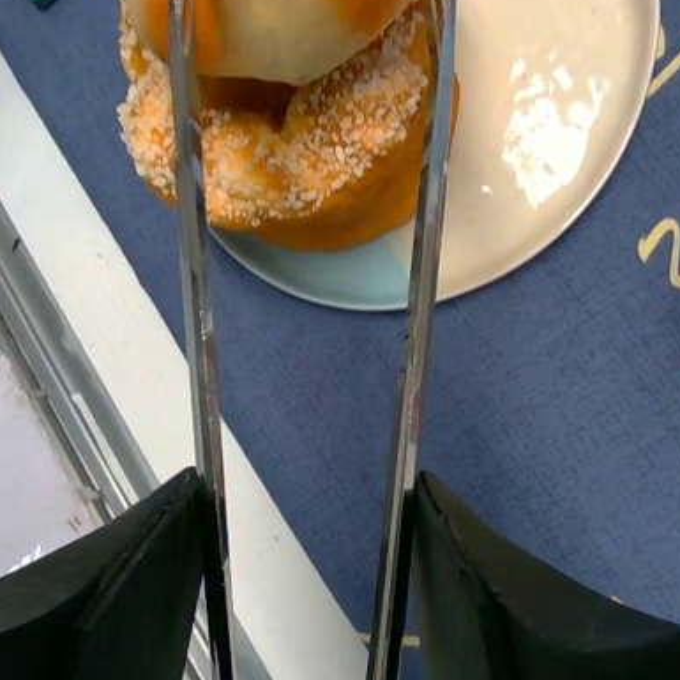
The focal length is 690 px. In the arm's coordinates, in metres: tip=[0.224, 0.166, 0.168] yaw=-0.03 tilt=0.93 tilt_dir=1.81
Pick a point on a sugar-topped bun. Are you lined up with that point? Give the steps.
Sugar-topped bun: at (272, 27)
Where the gripper would land if lowered vertically: (442, 449)
Gap right in the image ≈ -0.019 m
Gap up in the image ≈ 0.113 m
Image right, in the arm's axes = (cos(yaw), sin(yaw)) = (cos(-0.03), sin(-0.03)) = (1.000, -0.030)
Image up, in the arm's axes = (-sin(yaw), cos(yaw)) = (0.030, 1.000)
Move = gap right · image right + gap up · image up = -0.019 · (1.000, -0.030) + 0.113 · (0.030, 1.000) = (-0.016, 0.114) m
Goal = tip + move = (0.224, 0.166) + (-0.016, 0.114) = (0.208, 0.280) m
Length of the move = √((-0.016)² + 0.114²) = 0.115 m
Lined up (within 0.02 m)? 0.115 ≥ 0.02, so no
